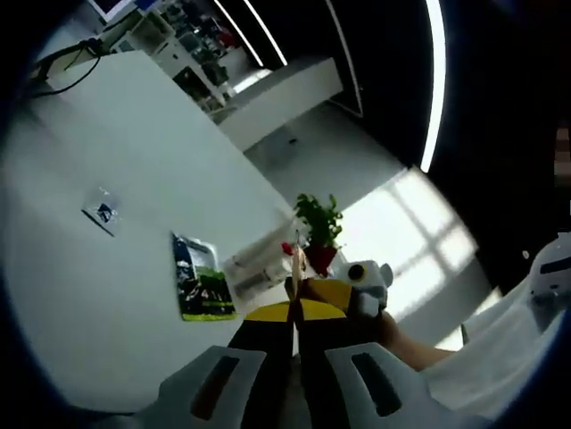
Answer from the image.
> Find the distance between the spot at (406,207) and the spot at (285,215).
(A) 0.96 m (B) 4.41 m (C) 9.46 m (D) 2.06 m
(D)
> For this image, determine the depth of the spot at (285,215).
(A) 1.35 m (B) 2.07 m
(A)
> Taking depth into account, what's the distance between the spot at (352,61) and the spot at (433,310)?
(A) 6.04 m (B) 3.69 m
(B)
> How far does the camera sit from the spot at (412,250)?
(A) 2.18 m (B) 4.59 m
(A)
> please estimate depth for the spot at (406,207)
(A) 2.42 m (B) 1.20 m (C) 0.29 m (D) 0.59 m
(A)
